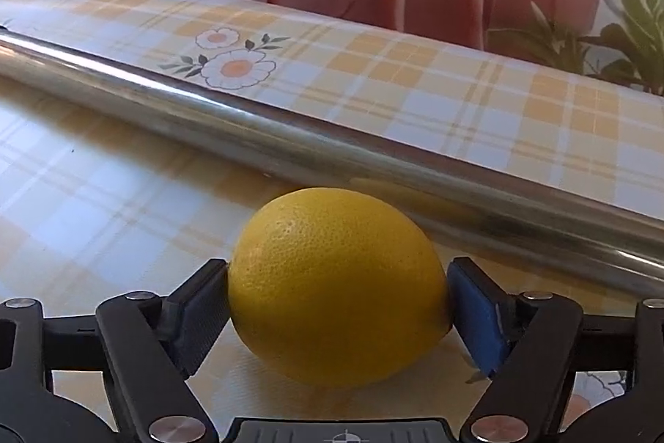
**What gripper opening do I need for the large yellow fruit? Answer in millimeters. Leave out the unit.**
50

**Estimate the distance that separates the long metal pole near (489, 212) and the large yellow fruit near (334, 285). Answer in millimeters. Leave out the unit.**
83

**Depth comparison between the long metal pole and the large yellow fruit: which is farther?**
long metal pole

